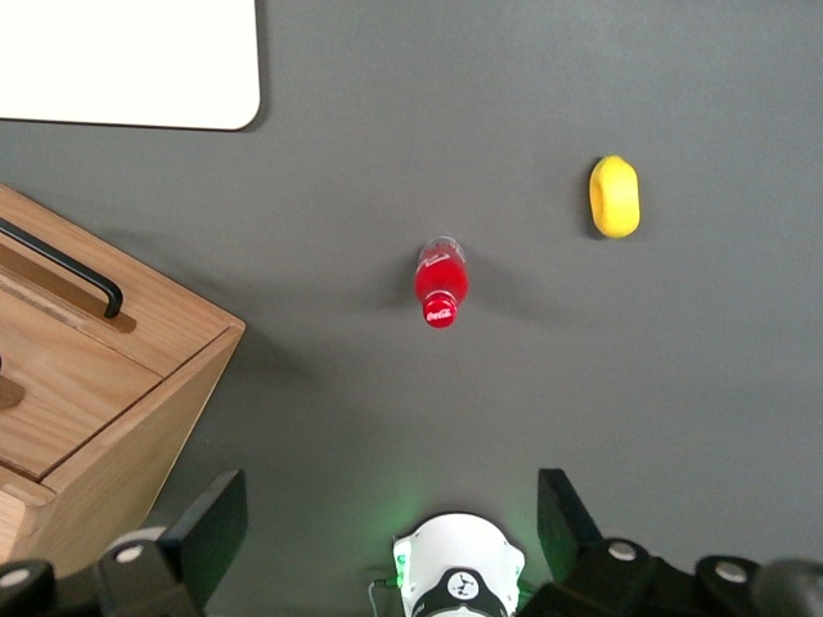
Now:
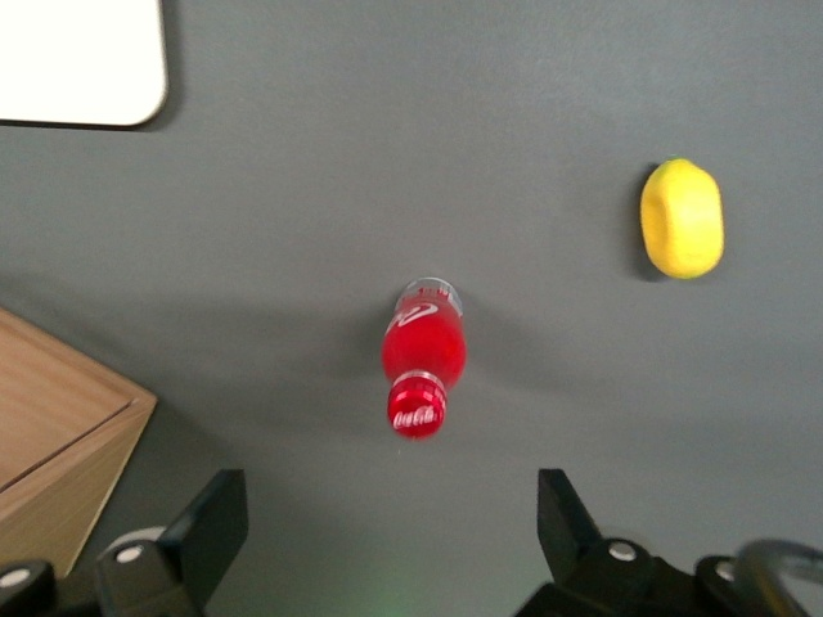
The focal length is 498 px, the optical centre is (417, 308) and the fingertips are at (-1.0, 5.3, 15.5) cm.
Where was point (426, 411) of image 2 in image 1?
[446, 312]
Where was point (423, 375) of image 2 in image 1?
[443, 292]
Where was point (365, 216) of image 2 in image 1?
[398, 193]
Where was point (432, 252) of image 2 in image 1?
[444, 219]
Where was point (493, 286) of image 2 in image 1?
[486, 242]
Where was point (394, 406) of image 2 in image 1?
[426, 309]
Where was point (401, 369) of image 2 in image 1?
[429, 289]
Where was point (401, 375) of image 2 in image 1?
[430, 293]
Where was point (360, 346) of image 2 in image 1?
[394, 285]
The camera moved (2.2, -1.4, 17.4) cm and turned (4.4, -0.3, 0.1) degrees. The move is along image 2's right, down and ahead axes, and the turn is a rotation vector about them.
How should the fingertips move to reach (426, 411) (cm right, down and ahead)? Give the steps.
Match in image 1: (446, 312)
Lens distortion: small
Without the rotation = (446, 312) rotated by (-4.4, 0.3, -0.1) degrees = (449, 350)
Parallax in y = 350 − 411 = -61 px
Pixels from centre = 350 − 308 = 42 px
Depth = (focal length × move down − pixels from centre × move ahead) / parallax = (498 × (-1.4) − 42 × 17.4) / (-61) = (-697.2 − 730.8) / (-61) = -1428 / (-61) = 23.4 cm
Right of the camera = (x − centre x) × depth / focal length = (426 − 417) × 23.4 / 498 = 0.4 cm
Down from the camera = (y − centre y) × depth / focal length = (411 − 308) × 23.4 / 498 = 4.8 cm
Offset = (right, down, depth) − fingertips = (0.4, 4.8, 23.4) − (-1.0, 5.3, 15.5) = (1.4, -0.5, 7.9) cm
Between the fingers? no
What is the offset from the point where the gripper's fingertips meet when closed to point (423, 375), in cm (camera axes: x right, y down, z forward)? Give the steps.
Match in image 1: (443, 292)
Lens distortion: small
Without the rotation = (443, 292) rotated by (-4.4, 0.3, -0.1) degrees = (446, 330)
Parallax in y = 330 − 375 = -45 px
Pixels from centre = 330 − 308 = 22 px
Depth = (focal length × move down − pixels from centre × move ahead) / parallax = (498 × (-1.4) − 22 × 17.4) / (-45) = (-697.2 − 382.8) / (-45) = -1080 / (-45) = 24.0 cm
Right of the camera = (x − centre x) × depth / focal length = (423 − 417) × 24.0 / 498 = 0.3 cm
Down from the camera = (y − centre y) × depth / focal length = (375 − 308) × 24.0 / 498 = 3.2 cm
Offset = (right, down, depth) − fingertips = (0.3, 3.2, 24.0) − (-1.0, 5.3, 15.5) = (1.3, -2.1, 8.5) cm
Between the fingers? no
